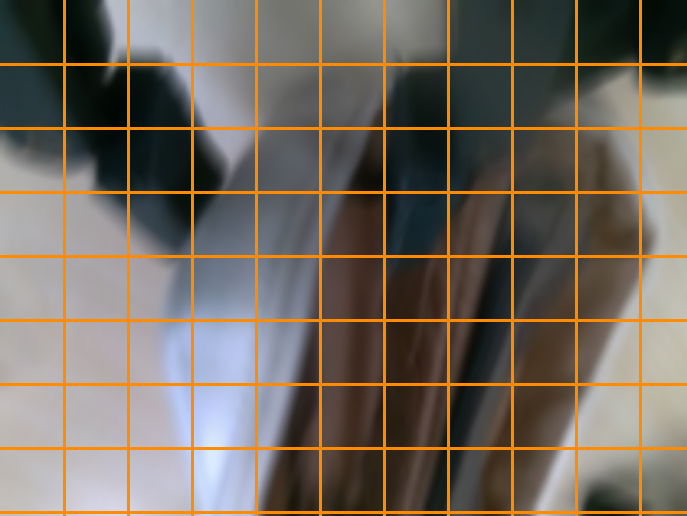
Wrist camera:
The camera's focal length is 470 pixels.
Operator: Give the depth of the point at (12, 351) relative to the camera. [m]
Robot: Approximately 0.186 meters.
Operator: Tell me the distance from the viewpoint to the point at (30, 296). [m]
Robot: Approximately 0.174 meters.
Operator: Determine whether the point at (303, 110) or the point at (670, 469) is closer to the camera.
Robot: The point at (303, 110).
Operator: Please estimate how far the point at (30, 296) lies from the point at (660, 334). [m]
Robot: Approximately 0.265 meters.
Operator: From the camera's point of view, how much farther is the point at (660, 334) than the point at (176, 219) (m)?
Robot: Approximately 0.129 meters.
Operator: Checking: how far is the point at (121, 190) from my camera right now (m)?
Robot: Approximately 0.073 meters.
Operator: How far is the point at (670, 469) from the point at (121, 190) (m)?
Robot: Approximately 0.324 meters.
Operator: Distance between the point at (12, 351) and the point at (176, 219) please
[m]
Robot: Approximately 0.154 meters.
